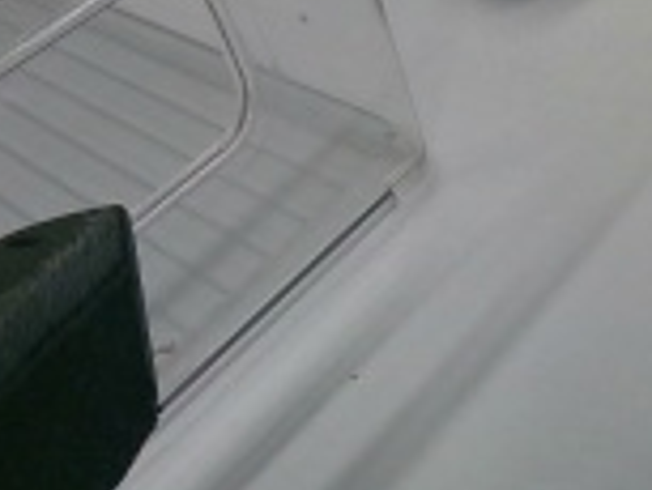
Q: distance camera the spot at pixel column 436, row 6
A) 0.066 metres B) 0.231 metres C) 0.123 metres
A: B
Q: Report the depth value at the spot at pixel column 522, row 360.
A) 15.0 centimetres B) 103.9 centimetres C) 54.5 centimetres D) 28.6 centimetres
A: A
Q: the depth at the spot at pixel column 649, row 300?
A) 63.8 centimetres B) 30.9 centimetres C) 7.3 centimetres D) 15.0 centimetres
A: D
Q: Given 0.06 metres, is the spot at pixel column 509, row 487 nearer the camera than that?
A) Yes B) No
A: B
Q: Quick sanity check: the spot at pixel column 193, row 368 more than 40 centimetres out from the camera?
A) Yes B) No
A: B
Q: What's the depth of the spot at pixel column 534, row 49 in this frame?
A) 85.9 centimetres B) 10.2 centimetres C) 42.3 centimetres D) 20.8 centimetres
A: D
